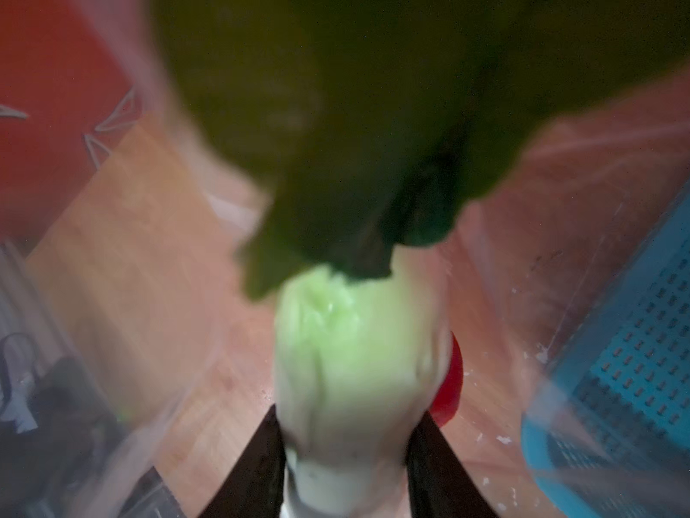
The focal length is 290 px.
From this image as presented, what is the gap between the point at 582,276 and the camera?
26.8 cm

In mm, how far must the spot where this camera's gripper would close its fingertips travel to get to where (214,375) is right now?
283

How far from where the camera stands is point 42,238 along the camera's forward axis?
418 mm

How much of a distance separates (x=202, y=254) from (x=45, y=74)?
292 millimetres

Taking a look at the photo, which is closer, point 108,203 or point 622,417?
point 622,417

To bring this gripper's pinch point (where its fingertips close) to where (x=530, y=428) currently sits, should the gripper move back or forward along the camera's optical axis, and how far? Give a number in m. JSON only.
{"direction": "forward", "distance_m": 0.073}

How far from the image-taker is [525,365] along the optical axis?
266mm

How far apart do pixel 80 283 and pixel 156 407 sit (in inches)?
7.68

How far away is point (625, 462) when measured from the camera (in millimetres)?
237

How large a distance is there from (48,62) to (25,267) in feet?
0.861

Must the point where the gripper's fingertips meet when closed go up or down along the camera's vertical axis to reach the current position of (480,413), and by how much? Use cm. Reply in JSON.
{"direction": "down", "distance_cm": 8.4}

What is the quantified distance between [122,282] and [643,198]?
0.581 metres

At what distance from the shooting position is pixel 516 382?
26.5cm

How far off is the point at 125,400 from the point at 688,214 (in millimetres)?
525

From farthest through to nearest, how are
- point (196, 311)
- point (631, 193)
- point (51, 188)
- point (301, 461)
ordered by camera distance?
1. point (51, 188)
2. point (196, 311)
3. point (631, 193)
4. point (301, 461)

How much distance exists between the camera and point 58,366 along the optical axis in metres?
0.373

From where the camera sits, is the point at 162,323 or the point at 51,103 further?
the point at 51,103

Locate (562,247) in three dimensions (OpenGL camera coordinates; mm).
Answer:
(208, 11, -275)

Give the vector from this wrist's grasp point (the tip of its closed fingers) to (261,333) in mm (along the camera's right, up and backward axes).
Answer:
(-92, -29, -229)

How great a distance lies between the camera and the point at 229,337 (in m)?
0.332

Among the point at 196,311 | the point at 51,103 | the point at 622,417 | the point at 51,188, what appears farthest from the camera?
the point at 51,188

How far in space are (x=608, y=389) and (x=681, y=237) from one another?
0.142 meters

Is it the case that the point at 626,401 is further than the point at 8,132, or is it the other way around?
the point at 8,132

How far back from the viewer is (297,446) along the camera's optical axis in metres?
0.075

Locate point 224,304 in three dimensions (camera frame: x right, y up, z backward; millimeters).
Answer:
(-140, -49, -340)

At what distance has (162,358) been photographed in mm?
345

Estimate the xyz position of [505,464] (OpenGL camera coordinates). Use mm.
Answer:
(140, -167, -257)
